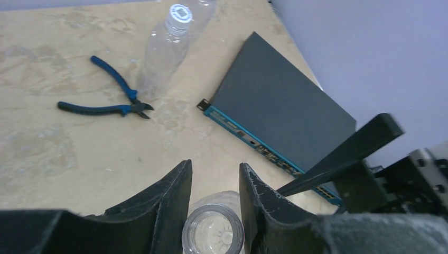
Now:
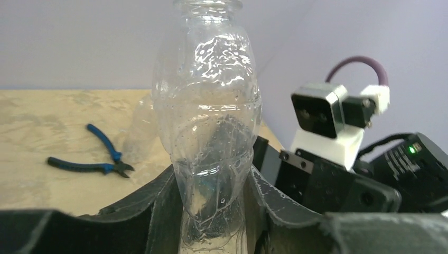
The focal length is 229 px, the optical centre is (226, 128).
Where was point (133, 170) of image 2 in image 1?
[152, 109]
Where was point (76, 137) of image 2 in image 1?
[82, 74]
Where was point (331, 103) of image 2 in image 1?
moved
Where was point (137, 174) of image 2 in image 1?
[157, 113]
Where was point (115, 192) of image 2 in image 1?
[137, 134]
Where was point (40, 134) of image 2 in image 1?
[41, 72]
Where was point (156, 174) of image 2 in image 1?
[176, 111]
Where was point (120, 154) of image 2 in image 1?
[136, 92]
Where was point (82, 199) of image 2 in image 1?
[106, 145]
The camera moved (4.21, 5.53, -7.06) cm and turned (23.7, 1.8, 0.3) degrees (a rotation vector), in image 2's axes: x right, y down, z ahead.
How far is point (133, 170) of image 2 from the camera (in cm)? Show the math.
Match in image 1: (152, 109)
Lens distortion: small
With the camera's turn undone = (152, 109) rotated by (-23.7, -1.8, -0.3) degrees = (140, 207)
Parallax in y = 207 - 170 = 37 px
Pixels from centre = 207 - 128 = 79 px
Depth = (focal length · move down - pixels from centre · move ahead) / parallax = (229 · 5.53 - 79 · (-7.06)) / 37 = (1266.37 - (-557.74)) / 37 = 1824.11 / 37 = 49.3 cm
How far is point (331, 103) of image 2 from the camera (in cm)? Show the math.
Match in image 1: it moved, so can't triangulate
Estimated depth ≈ 17.3 cm
